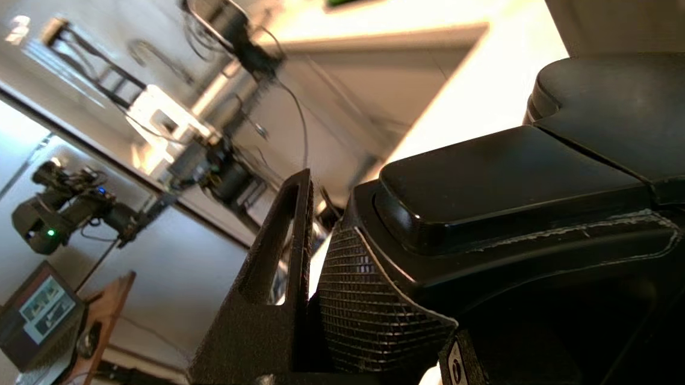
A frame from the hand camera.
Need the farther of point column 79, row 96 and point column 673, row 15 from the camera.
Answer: point column 79, row 96
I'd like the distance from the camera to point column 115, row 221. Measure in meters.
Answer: ~1.1 meters
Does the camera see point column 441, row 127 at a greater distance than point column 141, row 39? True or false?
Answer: false
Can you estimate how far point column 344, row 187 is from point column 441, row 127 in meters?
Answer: ~1.2 meters
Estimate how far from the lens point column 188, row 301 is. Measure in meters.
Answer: ~1.6 meters
